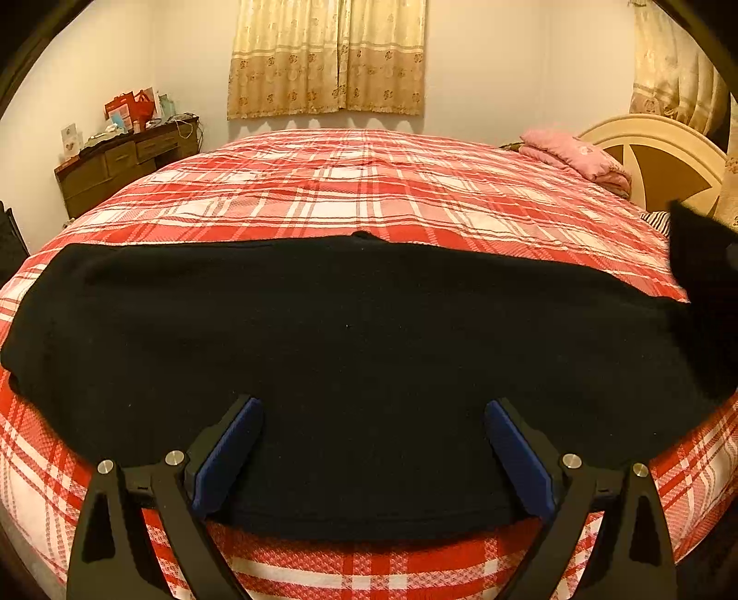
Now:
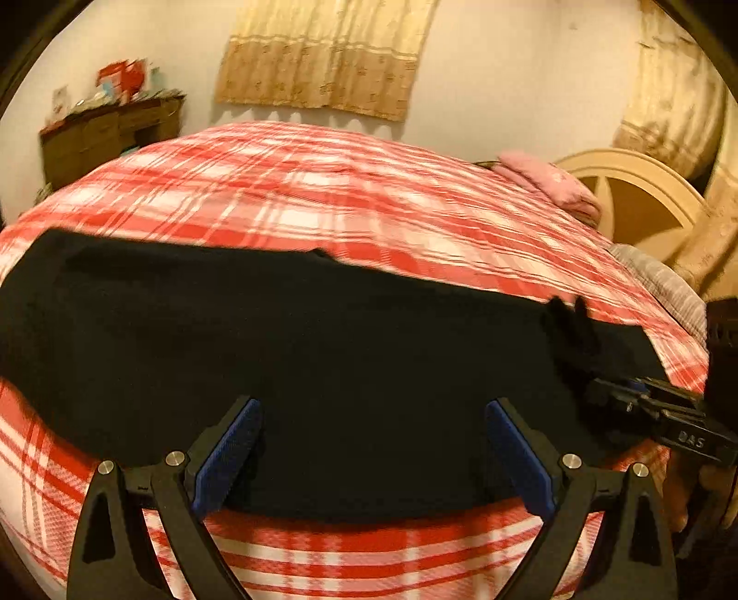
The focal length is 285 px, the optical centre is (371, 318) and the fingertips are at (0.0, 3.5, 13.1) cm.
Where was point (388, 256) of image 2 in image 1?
[433, 236]
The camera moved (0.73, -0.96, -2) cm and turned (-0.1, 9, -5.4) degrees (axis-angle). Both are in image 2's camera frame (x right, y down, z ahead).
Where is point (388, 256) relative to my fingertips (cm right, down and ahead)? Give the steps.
In image 1: (433, 236)
Lens distortion: too large to triangulate
Depth ≈ 25.3 cm
Right of the camera = (x - centre x) · depth / focal length = (388 - 371) · 25.3 / 285 = 1.5 cm
Down from the camera = (y - centre y) · depth / focal length = (256 - 318) · 25.3 / 285 = -5.5 cm
From the fingertips = (right, down, depth) - fingertips = (1.5, -5.5, 25.3) - (0.0, 3.5, 13.1) = (1.5, -9.0, 12.2) cm
Between the fingers? no
